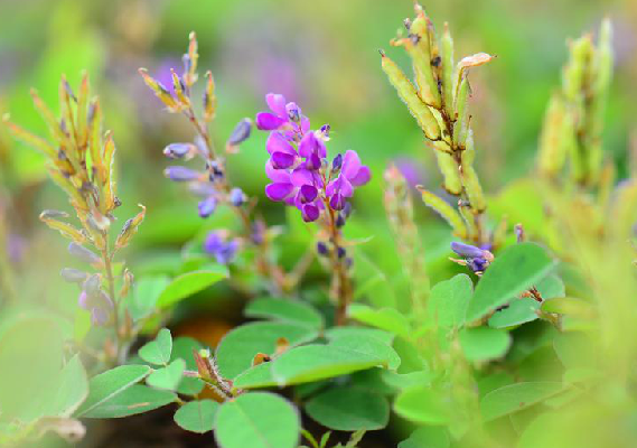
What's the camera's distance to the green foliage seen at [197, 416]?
19.2 cm
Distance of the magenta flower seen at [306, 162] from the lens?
19.5 cm
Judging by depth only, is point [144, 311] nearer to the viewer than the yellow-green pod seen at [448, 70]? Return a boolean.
False
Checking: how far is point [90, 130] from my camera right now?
18.8 cm
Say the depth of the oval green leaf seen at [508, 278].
18.8 cm
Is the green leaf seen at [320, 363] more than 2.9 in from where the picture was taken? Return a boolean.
True
